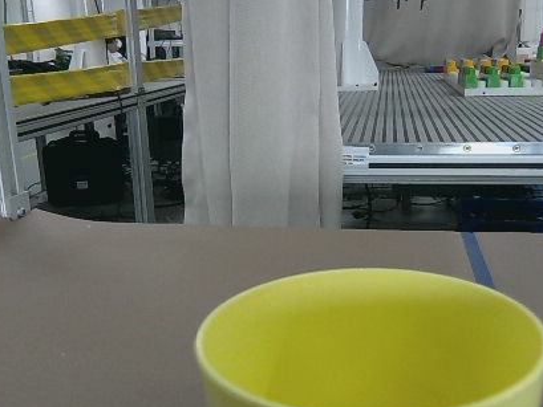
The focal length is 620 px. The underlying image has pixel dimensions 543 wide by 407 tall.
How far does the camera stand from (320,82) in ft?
3.47

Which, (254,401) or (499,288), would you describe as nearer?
(254,401)

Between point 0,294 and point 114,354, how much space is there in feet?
0.40

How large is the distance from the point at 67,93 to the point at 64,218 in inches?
58.30

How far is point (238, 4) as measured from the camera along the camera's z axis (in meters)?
0.98

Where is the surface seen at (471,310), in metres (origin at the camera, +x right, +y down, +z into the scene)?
(0.059, 0.032, 0.182)

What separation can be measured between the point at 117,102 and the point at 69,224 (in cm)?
173.2

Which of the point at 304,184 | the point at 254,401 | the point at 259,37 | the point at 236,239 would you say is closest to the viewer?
the point at 254,401

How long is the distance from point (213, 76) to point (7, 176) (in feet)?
1.78

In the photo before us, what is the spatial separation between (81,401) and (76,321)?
8.5 cm

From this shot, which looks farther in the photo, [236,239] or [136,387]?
[236,239]

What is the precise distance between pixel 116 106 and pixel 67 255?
5.902 feet

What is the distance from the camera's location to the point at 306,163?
42.22 inches

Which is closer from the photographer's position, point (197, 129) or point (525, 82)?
point (197, 129)

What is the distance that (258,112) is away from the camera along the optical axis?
1.02m

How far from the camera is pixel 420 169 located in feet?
3.49

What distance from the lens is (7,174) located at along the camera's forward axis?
52.8 centimetres

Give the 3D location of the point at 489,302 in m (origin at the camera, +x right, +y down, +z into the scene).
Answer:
(0.063, 0.029, 0.177)

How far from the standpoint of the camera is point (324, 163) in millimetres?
1075

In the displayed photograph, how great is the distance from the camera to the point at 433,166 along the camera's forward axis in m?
1.07

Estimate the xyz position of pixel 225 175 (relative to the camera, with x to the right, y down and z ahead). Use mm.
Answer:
(-79, -48, 1053)

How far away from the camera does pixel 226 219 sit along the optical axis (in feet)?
3.53

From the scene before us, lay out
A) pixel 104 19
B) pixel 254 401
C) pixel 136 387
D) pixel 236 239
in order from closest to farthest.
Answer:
pixel 254 401 < pixel 136 387 < pixel 236 239 < pixel 104 19
